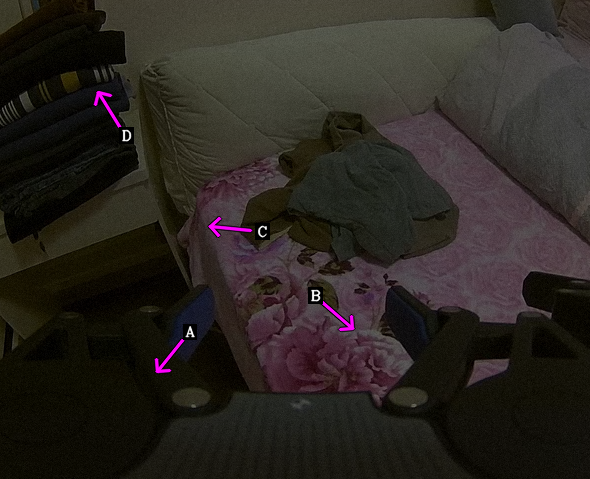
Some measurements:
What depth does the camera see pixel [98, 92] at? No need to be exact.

59 centimetres.

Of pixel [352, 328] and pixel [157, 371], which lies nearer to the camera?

Pixel [157, 371].

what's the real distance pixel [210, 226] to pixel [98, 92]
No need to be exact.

38 centimetres.

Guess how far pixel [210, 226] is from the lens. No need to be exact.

81 centimetres.

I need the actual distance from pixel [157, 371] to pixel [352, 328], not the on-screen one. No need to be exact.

55 centimetres.

